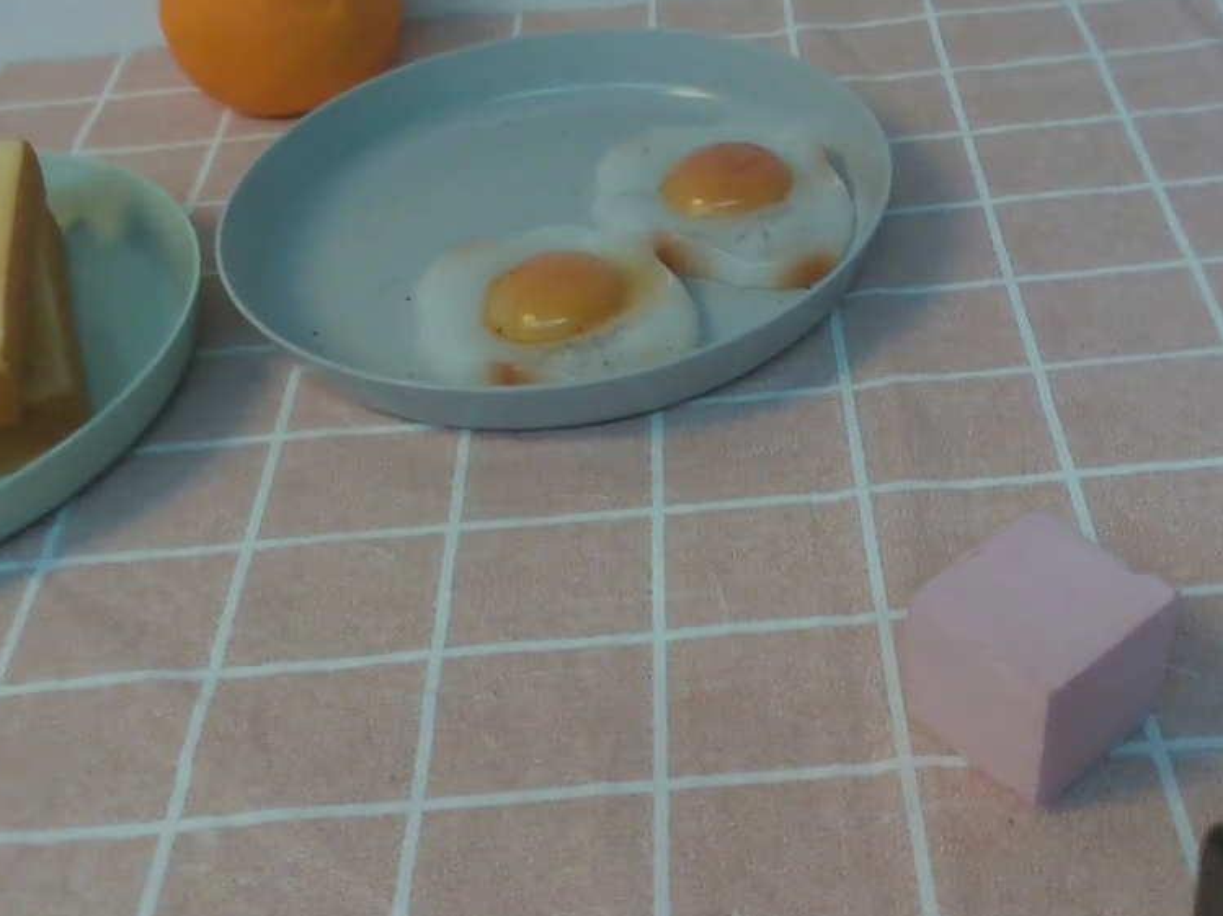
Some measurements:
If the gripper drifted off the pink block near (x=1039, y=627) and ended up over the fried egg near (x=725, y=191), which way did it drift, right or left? left
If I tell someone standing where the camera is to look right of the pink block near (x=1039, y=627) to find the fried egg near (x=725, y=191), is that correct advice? no
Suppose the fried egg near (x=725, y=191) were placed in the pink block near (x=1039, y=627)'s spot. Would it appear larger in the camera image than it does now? yes
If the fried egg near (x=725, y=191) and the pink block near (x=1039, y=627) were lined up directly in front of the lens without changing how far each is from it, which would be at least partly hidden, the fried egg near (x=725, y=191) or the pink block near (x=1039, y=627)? the fried egg
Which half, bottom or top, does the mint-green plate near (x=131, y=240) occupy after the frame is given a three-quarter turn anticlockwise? top
